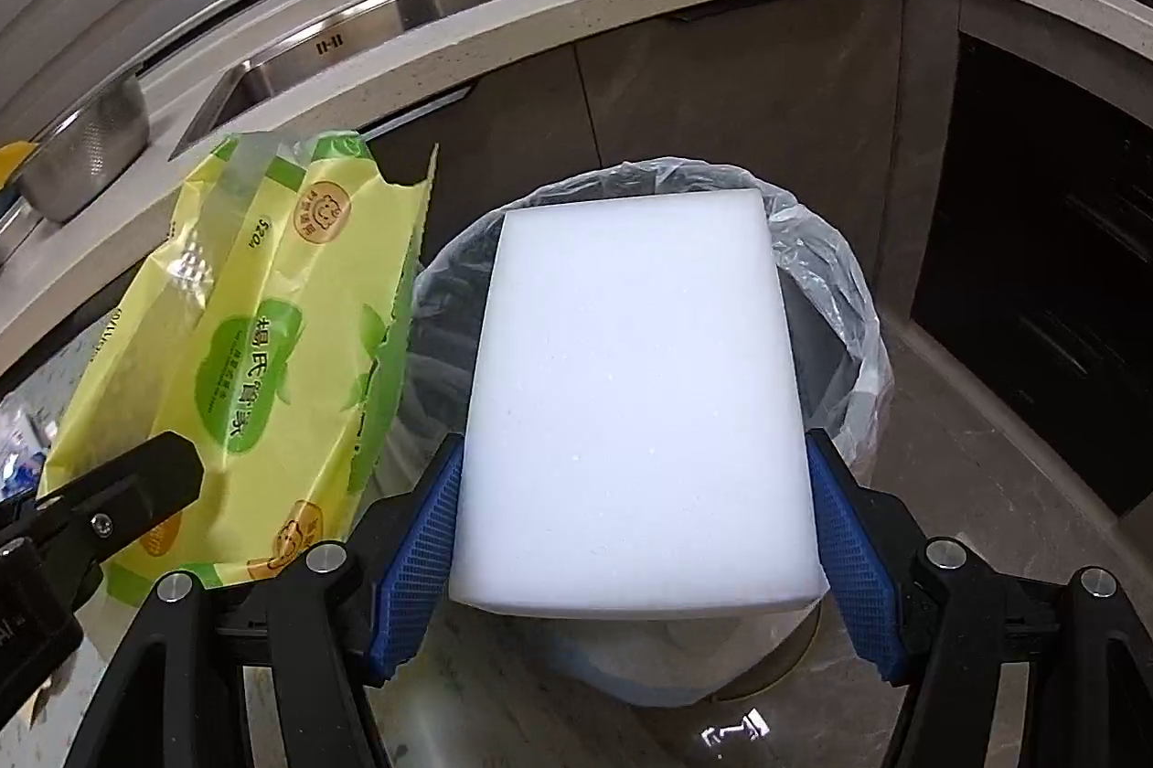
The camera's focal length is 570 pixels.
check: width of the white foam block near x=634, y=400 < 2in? no
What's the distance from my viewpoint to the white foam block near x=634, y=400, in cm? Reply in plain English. Relative to the camera, the white foam block near x=634, y=400 sits at a depth of 11.1cm.
